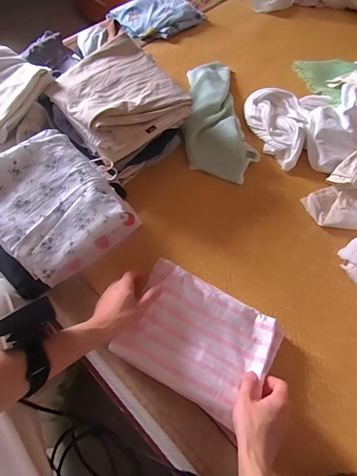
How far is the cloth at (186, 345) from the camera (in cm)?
50.1
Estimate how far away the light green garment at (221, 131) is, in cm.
78.3
